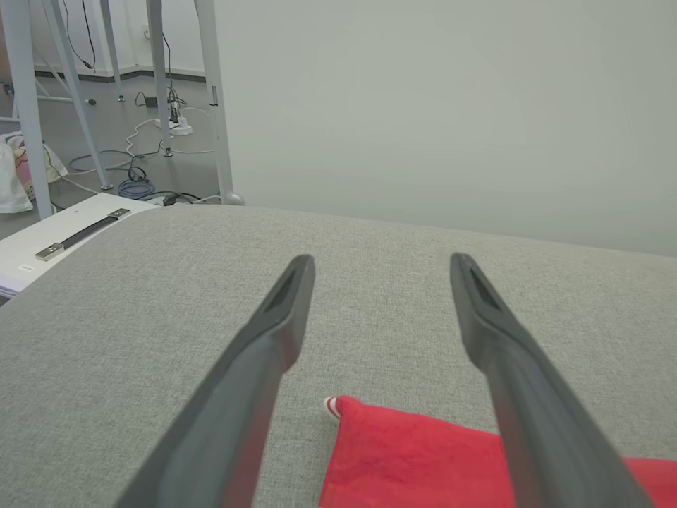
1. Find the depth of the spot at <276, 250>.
Somewhere near 0.384 metres.
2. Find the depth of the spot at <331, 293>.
Somewhere near 0.325 metres.
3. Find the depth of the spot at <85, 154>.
Somewhere near 1.542 metres.
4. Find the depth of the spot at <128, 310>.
Somewhere near 0.308 metres.
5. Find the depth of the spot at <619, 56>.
Somewhere near 0.472 metres.
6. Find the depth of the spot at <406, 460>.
Somewhere near 0.193 metres.
